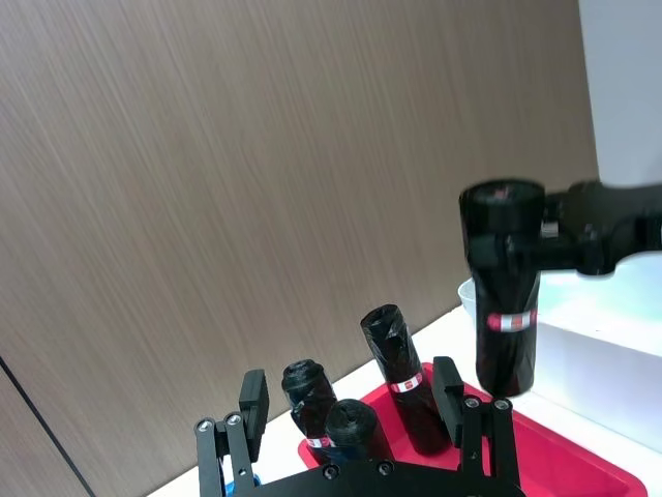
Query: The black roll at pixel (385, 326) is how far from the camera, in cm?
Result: Estimated at 39.8 cm.
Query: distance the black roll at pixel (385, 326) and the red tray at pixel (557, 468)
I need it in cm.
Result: My estimate is 18.1 cm.
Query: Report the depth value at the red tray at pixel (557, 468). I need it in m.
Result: 0.330 m, roughly.
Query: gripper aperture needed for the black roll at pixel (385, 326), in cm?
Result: I'd say 3.7 cm.
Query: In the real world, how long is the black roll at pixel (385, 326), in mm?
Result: 162 mm, roughly.
